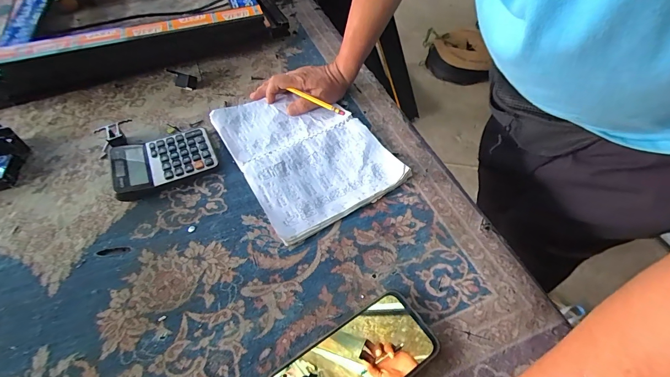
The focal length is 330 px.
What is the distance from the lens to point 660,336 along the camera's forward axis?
15.1cm

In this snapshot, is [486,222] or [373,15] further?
[373,15]

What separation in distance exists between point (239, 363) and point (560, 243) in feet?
1.876

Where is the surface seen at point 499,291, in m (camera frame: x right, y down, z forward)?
(0.178, 0.111, 0.355)

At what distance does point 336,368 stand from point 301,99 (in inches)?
16.08

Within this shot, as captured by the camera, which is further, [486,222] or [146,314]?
[486,222]

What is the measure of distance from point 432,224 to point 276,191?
210 mm

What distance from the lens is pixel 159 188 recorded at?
461 millimetres

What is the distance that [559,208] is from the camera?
60.6cm

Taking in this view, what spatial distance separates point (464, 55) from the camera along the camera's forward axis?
1.851 meters

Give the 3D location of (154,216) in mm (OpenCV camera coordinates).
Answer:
(-243, 38, 440)

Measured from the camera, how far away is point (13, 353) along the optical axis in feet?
1.106

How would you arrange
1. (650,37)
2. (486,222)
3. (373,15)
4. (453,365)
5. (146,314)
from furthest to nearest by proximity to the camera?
(373,15) > (486,222) > (146,314) > (453,365) > (650,37)

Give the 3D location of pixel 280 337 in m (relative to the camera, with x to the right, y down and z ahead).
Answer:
(-0.057, 0.155, 0.342)

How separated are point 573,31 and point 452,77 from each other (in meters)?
1.830

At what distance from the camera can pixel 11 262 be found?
0.401 meters

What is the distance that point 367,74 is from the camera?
638mm

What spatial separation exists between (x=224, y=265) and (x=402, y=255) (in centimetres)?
21.5

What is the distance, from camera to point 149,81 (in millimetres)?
653

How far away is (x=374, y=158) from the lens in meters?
0.483

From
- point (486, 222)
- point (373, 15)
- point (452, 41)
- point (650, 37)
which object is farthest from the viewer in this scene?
point (452, 41)

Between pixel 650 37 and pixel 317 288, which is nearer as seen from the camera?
pixel 650 37

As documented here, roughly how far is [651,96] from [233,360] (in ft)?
1.403
